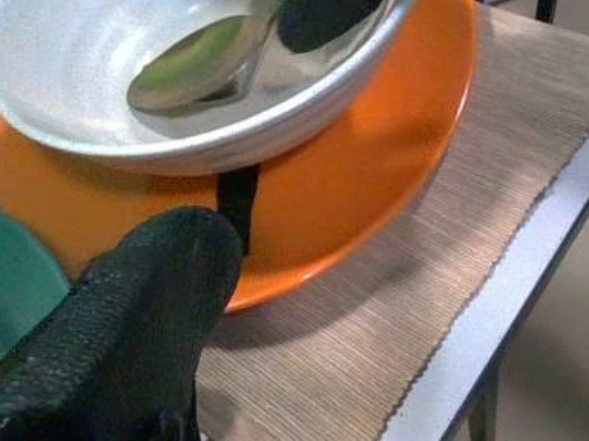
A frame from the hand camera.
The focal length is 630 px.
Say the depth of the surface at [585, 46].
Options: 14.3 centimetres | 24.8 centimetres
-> 24.8 centimetres
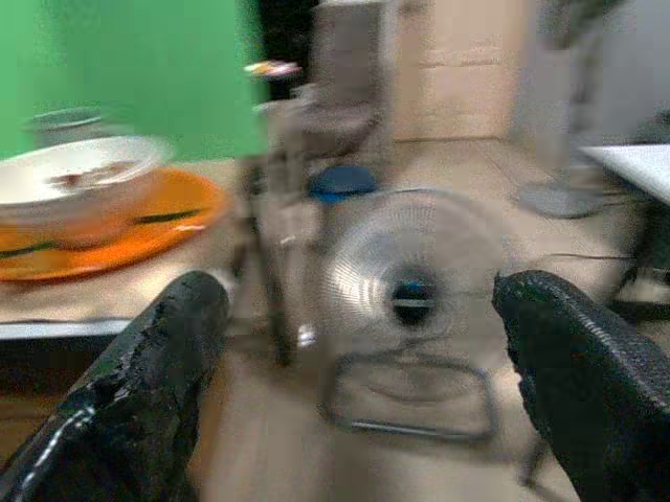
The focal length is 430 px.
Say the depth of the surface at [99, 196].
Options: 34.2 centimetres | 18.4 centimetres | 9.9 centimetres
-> 34.2 centimetres
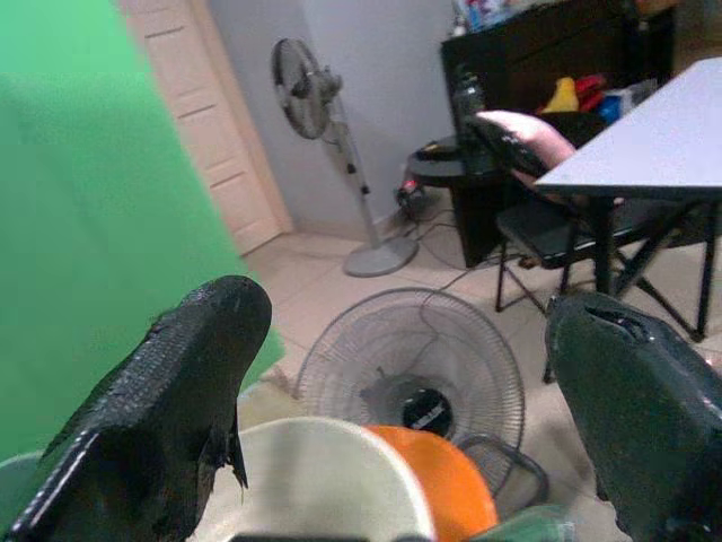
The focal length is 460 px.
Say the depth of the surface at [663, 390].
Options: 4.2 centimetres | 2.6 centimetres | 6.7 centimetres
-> 6.7 centimetres
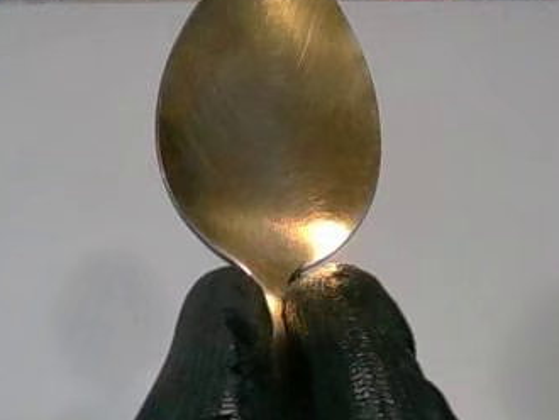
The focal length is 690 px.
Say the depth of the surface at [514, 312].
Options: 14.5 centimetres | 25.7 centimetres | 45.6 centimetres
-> 25.7 centimetres
